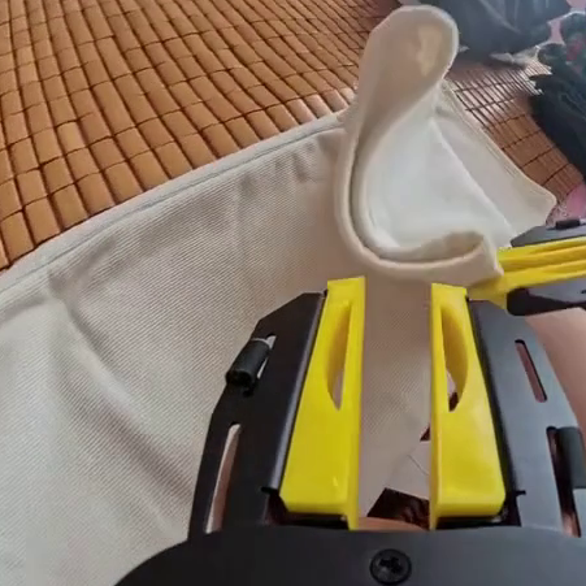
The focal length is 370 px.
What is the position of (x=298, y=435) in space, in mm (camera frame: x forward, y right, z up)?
(76, 0, -30)

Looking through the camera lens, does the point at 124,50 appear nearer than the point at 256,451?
No

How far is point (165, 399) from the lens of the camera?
22.9cm

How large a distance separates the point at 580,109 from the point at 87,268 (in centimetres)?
78.3

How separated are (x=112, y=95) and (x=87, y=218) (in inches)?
5.95

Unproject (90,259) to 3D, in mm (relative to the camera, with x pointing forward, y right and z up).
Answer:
(244, -143, 22)

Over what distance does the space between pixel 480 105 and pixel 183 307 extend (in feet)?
1.776

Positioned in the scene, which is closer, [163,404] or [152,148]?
[163,404]

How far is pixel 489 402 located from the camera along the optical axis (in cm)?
7.3

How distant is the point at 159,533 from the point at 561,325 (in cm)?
40.6

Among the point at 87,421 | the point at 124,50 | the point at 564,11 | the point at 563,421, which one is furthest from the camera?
the point at 564,11

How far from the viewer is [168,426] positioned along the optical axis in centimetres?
22.2

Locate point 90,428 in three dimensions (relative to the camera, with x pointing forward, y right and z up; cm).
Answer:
(21.1, -13.1, -8.2)

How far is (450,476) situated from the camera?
61 millimetres

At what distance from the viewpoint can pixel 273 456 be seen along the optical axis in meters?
0.072

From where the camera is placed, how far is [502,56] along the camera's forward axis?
1.828 feet

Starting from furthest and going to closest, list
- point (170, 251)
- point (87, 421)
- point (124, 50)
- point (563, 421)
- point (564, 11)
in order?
point (564, 11)
point (124, 50)
point (170, 251)
point (87, 421)
point (563, 421)

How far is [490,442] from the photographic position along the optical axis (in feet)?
0.210

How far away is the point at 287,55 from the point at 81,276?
35.8 cm

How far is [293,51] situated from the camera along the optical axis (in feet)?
1.388

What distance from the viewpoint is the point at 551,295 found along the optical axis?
0.506ft

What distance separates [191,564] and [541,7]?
2.878ft

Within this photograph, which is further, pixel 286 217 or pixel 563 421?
pixel 286 217
